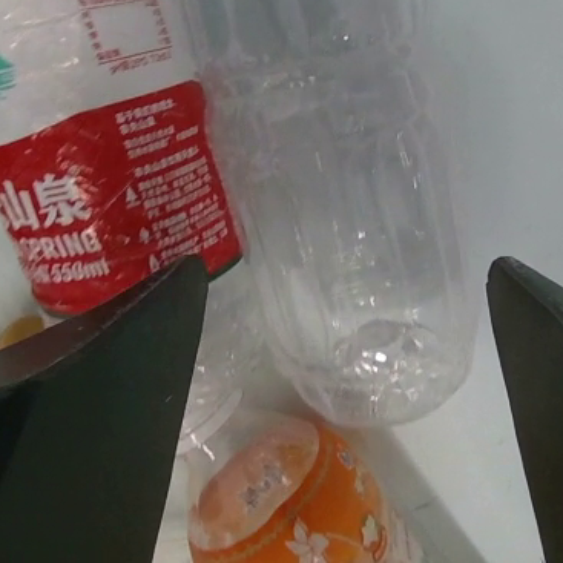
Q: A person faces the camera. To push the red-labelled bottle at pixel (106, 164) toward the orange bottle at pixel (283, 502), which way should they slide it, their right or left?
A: Left
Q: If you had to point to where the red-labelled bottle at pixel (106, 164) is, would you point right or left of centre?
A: Left
